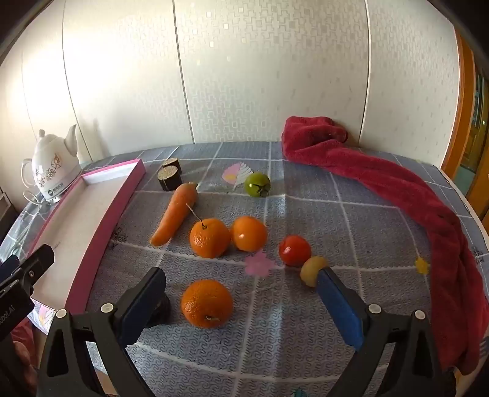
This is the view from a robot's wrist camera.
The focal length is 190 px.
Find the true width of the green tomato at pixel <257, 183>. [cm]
3.3 centimetres
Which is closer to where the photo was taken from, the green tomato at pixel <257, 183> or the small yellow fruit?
the small yellow fruit
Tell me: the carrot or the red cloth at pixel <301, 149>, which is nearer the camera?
the carrot
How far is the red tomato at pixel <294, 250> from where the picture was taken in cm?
16.0 centimetres
